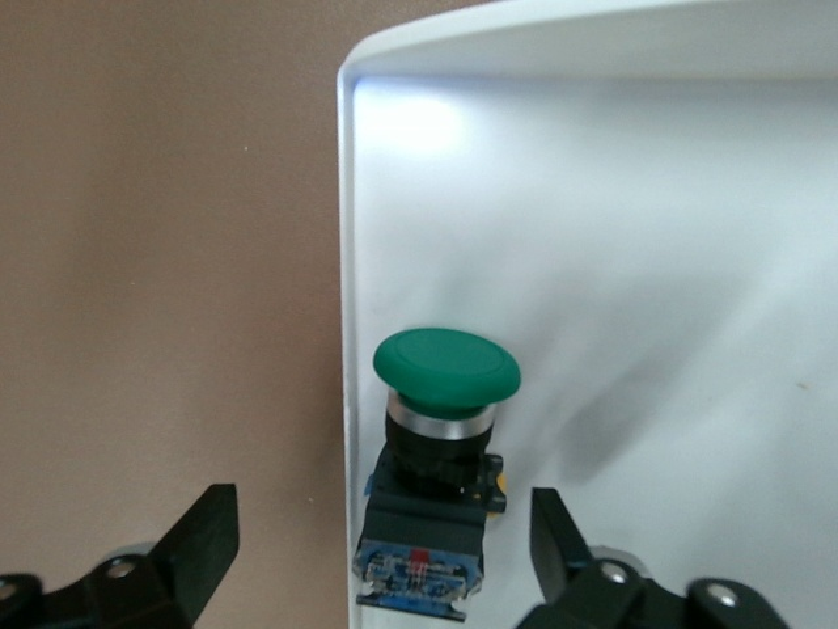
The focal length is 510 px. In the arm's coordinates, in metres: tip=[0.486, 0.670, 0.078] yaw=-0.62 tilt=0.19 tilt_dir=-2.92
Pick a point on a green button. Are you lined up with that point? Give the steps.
Green button: at (447, 372)
Going straight down, the gripper lands at: (388, 501)
Offset right in the image ≈ 0.017 m
Offset up in the image ≈ 0.039 m
Image right, in the arm's axes = (cos(yaw), sin(yaw)) = (cos(-0.62), sin(-0.62)) = (0.814, -0.581)
Image up, in the arm's axes = (-sin(yaw), cos(yaw)) = (0.581, 0.814)
Move = offset right × image right + offset up × image up = 0.017 × (0.814, -0.581) + 0.039 × (0.581, 0.814) = (0.036, 0.022) m
Target = tip + move = (0.486, 0.670) + (0.036, 0.022) = (0.522, 0.692) m
Distance to move = √(0.036² + 0.022²) = 0.042 m
Lined up (within 0.02 m)? 0.042 ≥ 0.02, so no
